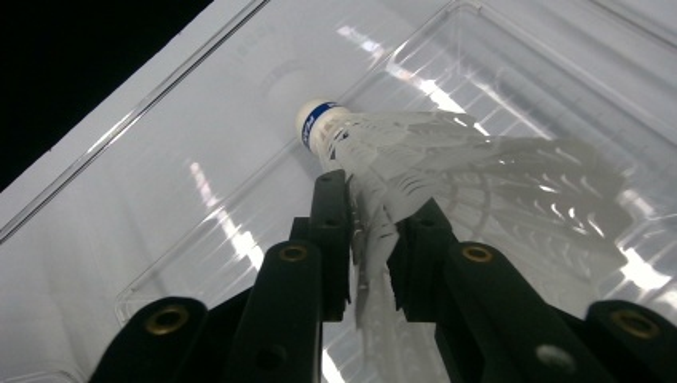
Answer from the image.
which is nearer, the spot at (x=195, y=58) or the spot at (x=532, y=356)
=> The spot at (x=532, y=356)
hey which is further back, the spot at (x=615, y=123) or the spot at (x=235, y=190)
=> The spot at (x=235, y=190)
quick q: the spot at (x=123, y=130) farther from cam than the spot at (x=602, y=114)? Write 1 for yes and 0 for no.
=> 1
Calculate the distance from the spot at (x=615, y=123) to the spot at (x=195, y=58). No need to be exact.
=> 23 cm
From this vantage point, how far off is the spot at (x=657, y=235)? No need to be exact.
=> 13 cm
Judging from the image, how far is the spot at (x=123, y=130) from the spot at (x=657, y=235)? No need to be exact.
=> 29 cm
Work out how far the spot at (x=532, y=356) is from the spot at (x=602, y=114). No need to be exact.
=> 14 cm
